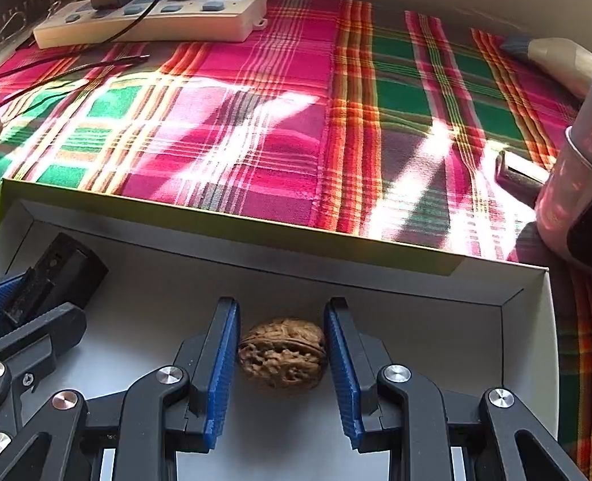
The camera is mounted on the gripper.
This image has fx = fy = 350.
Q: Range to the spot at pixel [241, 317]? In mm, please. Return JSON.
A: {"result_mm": 132}
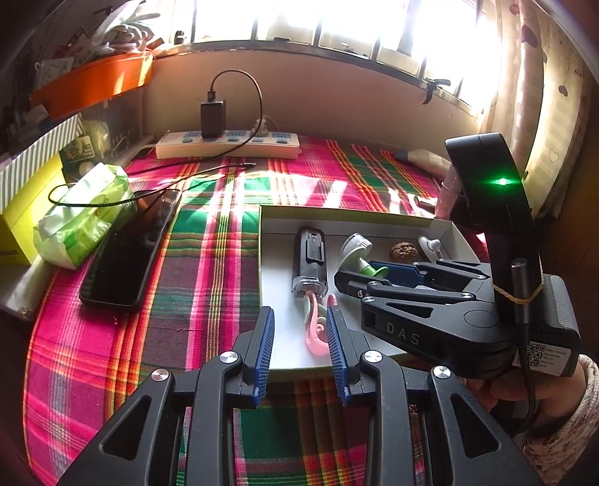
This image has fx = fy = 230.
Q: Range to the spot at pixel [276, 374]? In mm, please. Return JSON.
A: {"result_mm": 117}
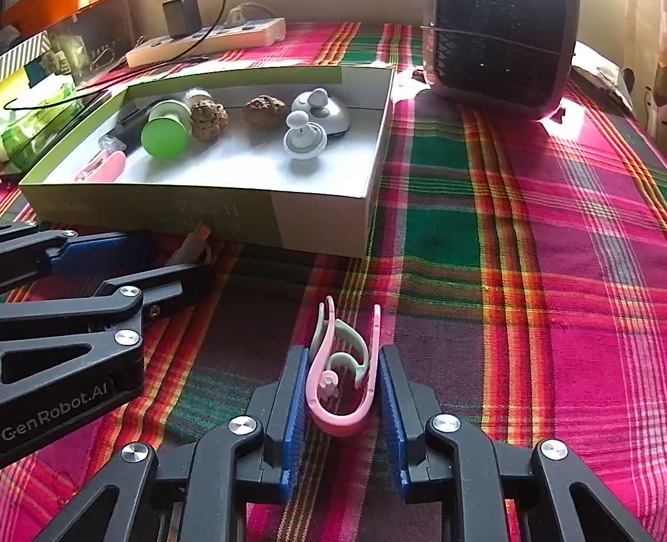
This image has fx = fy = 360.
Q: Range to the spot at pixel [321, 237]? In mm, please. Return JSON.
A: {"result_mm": 153}
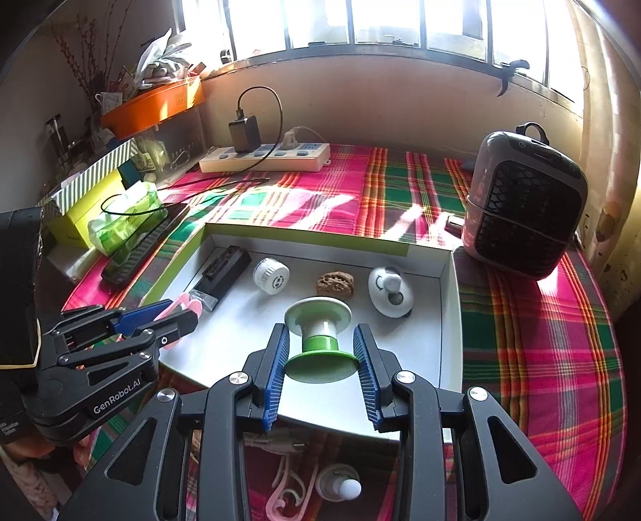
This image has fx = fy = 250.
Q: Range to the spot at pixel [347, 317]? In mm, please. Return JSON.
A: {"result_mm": 112}
